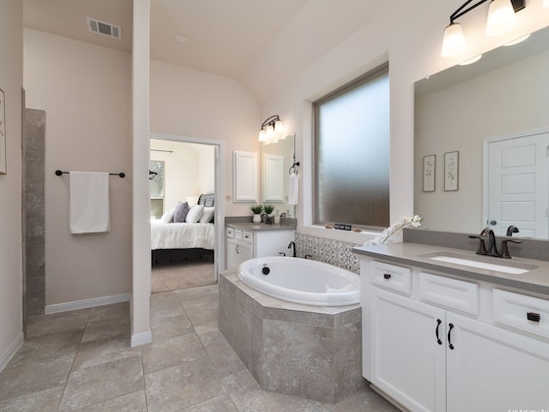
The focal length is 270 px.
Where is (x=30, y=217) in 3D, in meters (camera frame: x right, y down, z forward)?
(-2.51, 0.12, 2.85)

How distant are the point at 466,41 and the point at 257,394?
2.50 m

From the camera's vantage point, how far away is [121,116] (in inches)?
128

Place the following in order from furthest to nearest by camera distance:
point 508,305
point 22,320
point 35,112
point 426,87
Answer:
point 35,112 → point 22,320 → point 426,87 → point 508,305

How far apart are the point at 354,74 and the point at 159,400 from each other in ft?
9.72

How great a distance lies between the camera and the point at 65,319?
2.75 meters

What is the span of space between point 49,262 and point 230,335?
221cm

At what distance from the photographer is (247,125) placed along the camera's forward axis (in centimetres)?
416

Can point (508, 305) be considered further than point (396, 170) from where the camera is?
No

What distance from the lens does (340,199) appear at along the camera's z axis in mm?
2968

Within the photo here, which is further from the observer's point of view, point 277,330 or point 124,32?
point 124,32

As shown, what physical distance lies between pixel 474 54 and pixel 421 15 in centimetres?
54

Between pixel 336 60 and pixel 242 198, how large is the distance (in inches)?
87.1

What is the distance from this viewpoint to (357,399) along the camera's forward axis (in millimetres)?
1576

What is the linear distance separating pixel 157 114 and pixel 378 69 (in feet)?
8.86

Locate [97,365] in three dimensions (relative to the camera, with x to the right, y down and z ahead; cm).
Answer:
(-125, 112, 195)

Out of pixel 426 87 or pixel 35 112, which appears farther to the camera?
pixel 35 112

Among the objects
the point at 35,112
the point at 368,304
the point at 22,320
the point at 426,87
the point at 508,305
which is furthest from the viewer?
the point at 35,112

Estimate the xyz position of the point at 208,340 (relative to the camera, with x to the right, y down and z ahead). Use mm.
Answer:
(-552, 1127, 2292)

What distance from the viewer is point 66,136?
9.83ft

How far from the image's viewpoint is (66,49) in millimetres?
3001

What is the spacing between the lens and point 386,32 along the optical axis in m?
2.17

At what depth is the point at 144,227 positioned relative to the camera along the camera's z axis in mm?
2217
